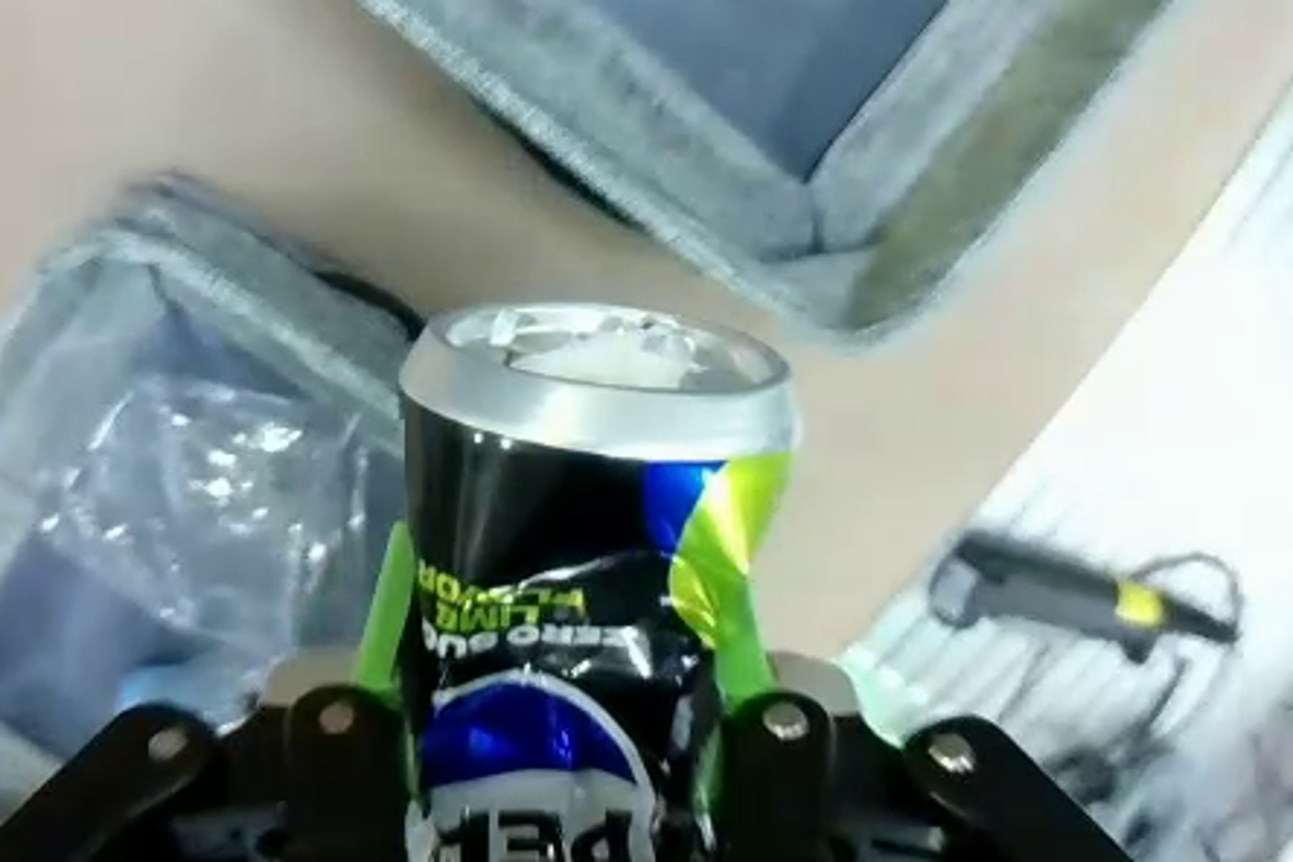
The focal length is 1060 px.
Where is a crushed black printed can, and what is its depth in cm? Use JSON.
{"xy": [598, 447], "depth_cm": 11.3}
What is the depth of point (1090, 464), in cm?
57.5
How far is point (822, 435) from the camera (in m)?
0.392
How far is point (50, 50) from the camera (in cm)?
33.2
